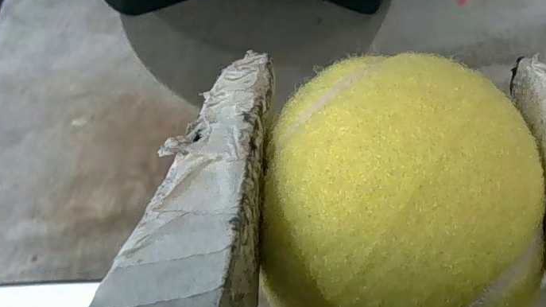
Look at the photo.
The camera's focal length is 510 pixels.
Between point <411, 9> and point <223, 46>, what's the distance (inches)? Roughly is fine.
15
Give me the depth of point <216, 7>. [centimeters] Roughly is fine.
107
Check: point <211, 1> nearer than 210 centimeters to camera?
Yes
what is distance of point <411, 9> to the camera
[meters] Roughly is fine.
0.95
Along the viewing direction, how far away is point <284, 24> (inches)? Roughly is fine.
40
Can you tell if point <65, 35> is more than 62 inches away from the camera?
No
